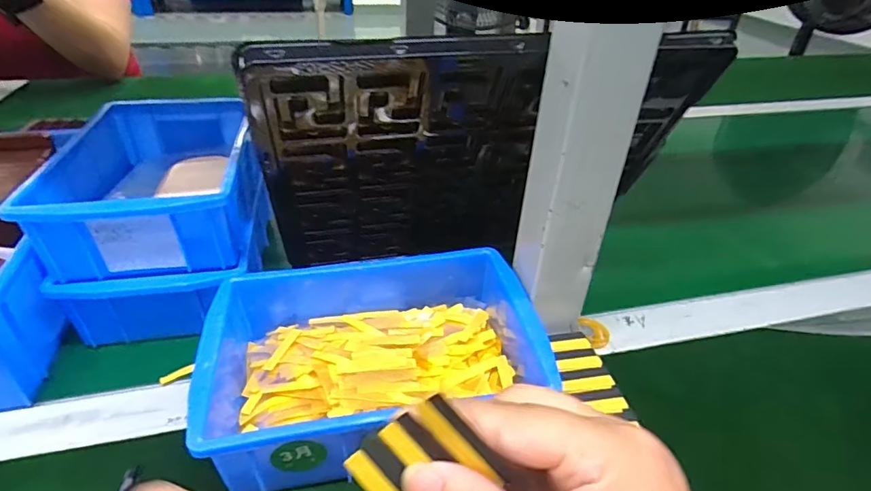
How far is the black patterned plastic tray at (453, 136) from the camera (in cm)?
36.0
